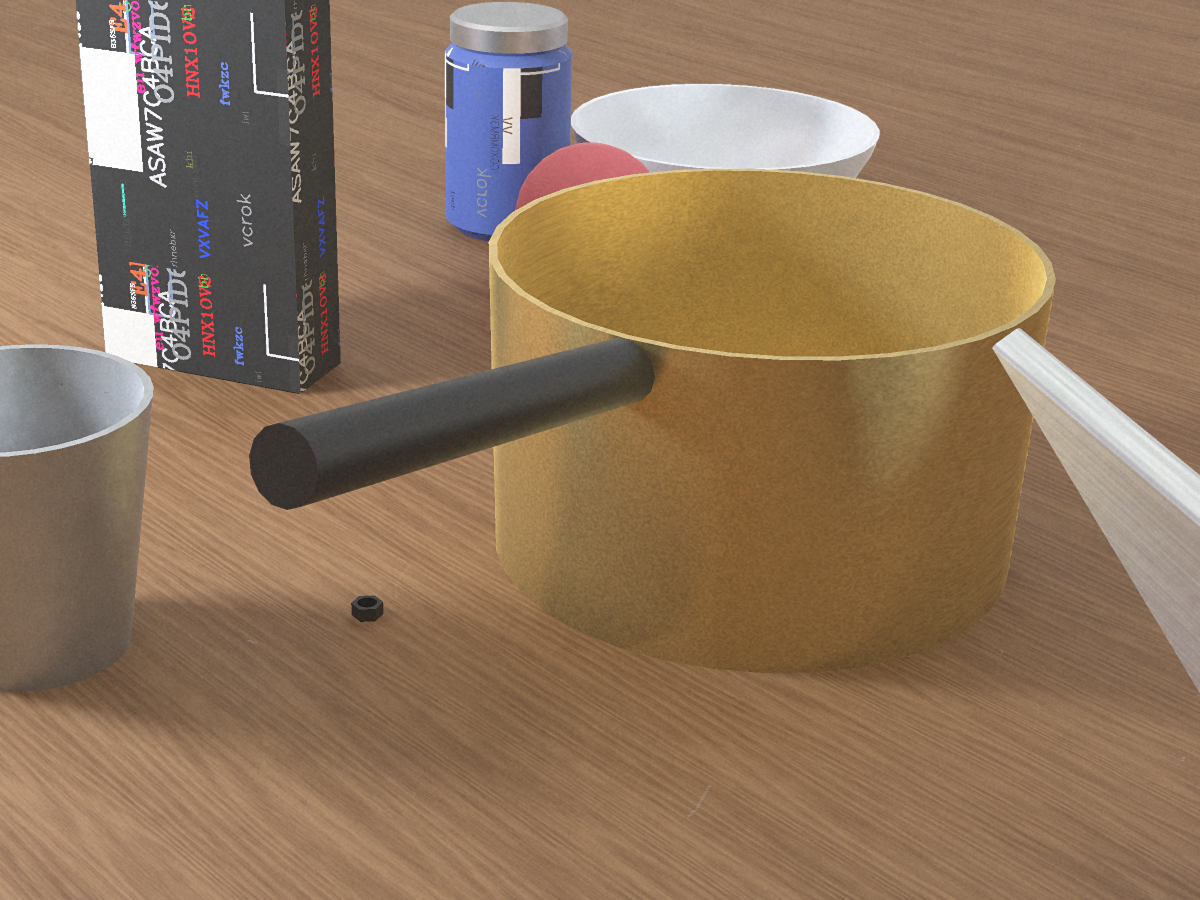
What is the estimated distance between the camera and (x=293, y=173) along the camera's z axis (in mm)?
823

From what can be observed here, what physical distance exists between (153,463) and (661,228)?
0.739 feet

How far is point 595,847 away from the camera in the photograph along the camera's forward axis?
1.891 feet

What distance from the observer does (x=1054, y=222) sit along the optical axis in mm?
1108

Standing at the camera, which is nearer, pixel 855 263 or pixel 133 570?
pixel 133 570

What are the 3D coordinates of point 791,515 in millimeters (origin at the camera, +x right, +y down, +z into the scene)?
(62, 21, 640)

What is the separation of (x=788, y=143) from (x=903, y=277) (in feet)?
1.26

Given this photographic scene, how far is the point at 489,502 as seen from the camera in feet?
2.54

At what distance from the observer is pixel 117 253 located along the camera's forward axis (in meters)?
0.87

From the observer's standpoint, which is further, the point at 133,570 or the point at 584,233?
the point at 584,233

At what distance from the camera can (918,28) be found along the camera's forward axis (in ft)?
5.01

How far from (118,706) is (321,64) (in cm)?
31.3

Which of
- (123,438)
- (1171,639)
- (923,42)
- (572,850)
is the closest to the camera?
(1171,639)

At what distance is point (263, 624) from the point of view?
686mm

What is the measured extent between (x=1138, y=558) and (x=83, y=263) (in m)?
0.67

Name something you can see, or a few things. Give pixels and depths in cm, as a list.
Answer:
- nut (367, 608): 68.8 cm
- jar (502, 106): 101.5 cm

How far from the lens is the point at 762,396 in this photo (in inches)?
24.44

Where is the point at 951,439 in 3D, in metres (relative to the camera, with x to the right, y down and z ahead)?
(0.115, -0.003, 0.646)
